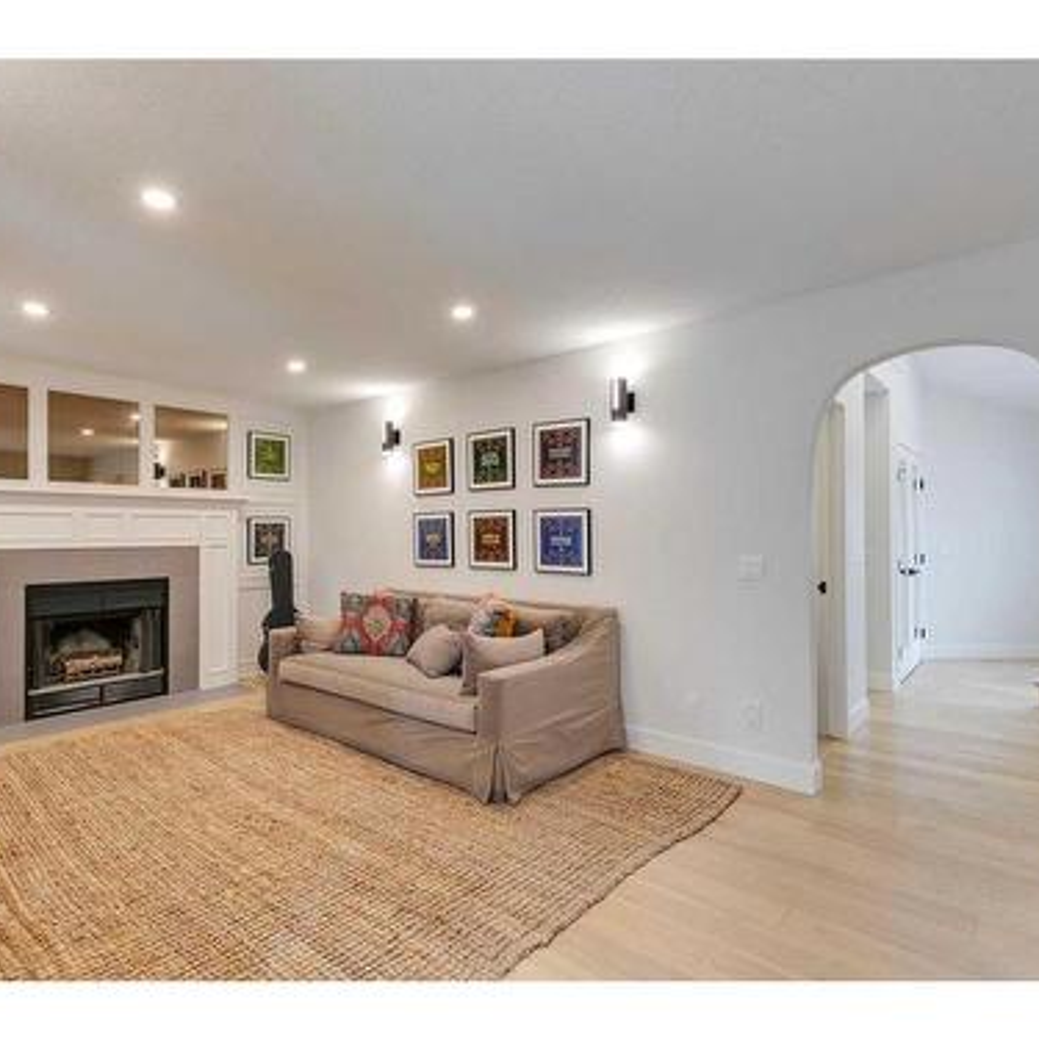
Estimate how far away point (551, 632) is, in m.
3.81
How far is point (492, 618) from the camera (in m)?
3.78
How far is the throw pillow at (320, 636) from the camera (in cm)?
444.5
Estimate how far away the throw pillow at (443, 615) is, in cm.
430.1
